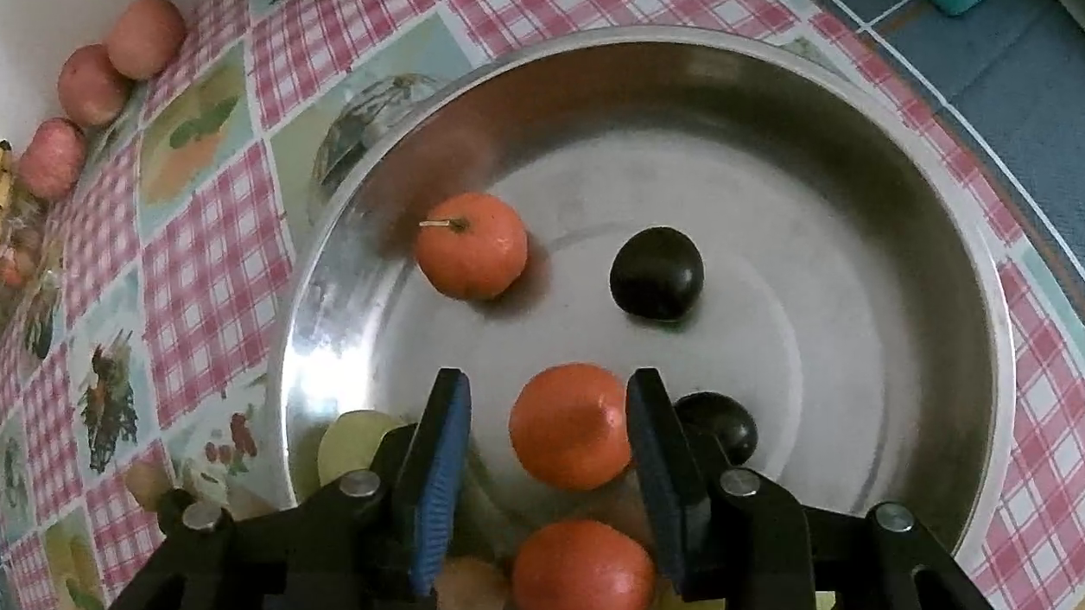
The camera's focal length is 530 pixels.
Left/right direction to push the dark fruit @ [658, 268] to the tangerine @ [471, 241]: left.
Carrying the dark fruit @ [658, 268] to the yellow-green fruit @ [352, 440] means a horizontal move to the left in the frame.
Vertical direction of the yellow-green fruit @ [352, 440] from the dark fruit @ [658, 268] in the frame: down
